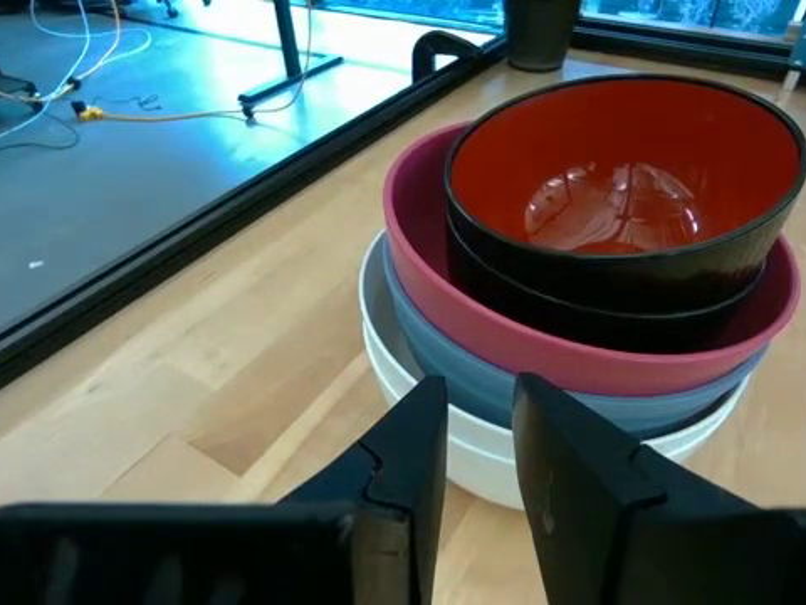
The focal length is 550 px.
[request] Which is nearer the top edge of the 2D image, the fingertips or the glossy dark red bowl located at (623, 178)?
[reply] the glossy dark red bowl located at (623, 178)
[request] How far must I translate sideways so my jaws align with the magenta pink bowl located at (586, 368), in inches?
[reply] 1.3 in right
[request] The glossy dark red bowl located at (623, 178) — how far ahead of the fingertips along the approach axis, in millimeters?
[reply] 145 mm
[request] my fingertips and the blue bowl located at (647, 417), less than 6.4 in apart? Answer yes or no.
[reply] yes
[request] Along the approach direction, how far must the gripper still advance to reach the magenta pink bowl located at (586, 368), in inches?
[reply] 1.6 in
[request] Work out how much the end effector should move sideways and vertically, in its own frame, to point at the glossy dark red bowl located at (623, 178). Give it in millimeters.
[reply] 74 mm right / 28 mm up
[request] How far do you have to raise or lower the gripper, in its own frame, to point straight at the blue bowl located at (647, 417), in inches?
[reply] 1.3 in down
